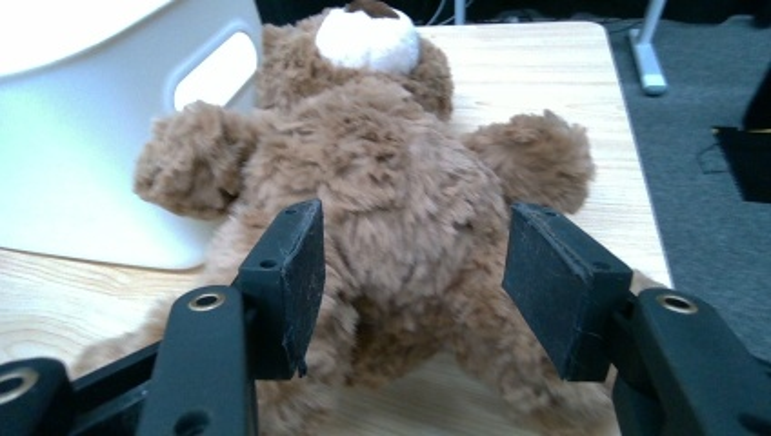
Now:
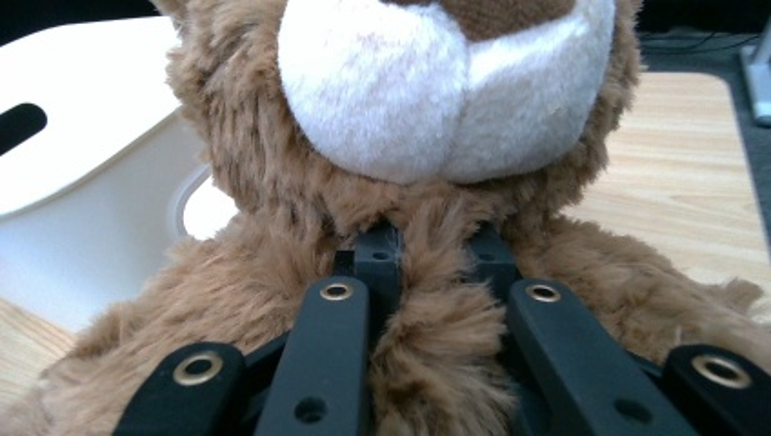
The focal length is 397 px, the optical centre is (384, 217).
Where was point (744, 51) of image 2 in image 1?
[632, 34]
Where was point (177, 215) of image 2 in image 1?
[170, 95]
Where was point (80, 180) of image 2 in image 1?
[99, 44]
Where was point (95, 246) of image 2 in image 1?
[108, 110]
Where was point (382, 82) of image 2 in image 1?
out of view
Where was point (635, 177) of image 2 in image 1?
[538, 94]
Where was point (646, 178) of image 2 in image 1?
[546, 95]
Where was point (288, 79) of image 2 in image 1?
out of view
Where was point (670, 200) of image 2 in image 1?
[564, 108]
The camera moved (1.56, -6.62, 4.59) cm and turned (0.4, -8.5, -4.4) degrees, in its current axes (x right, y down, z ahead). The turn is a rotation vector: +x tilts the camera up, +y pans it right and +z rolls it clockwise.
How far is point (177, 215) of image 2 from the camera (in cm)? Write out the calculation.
Match in image 1: (170, 95)
Lens distortion: small
Corrected for the turn = (170, 95) rotated by (-0.4, 8.5, 4.4) degrees = (250, 93)
Parallax in y = 93 − 215 = -122 px
Pixels from centre = 93 − 217 = -124 px
Depth = (focal length × move down − pixels from centre × move ahead) / parallax = (397 × (-6.62) − (-124) × 4.59) / (-122) = (-2628.14 − (-569.16)) / (-122) = -2058.98 / (-122) = 16.9 cm
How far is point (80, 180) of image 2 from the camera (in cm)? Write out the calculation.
Match in image 1: (99, 44)
Lens distortion: small
Corrected for the turn = (99, 44) rotated by (-0.4, 8.5, 4.4) degrees = (193, 44)
Parallax in y = 44 − 180 = -136 px
Pixels from centre = 44 − 217 = -173 px
Depth = (focal length × move down − pixels from centre × move ahead) / parallax = (397 × (-6.62) − (-173) × 4.59) / (-136) = (-2628.14 − (-794.07)) / (-136) = -1834.07 / (-136) = 13.5 cm
